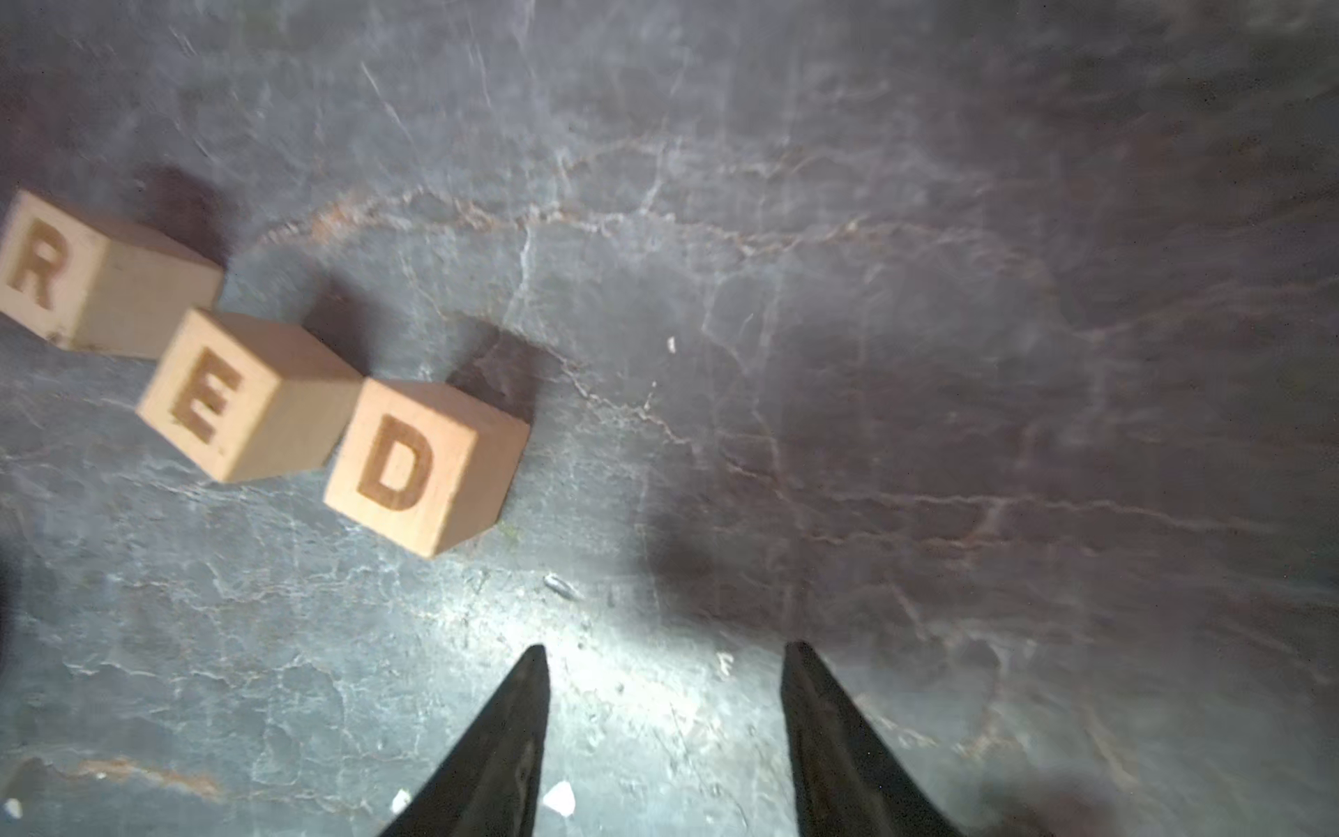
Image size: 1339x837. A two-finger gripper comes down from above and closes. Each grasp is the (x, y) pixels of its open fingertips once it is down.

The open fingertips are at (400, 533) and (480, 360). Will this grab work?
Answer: Yes

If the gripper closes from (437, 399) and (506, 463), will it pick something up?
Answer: No

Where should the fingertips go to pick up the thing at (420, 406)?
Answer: [[412, 314], [513, 600]]

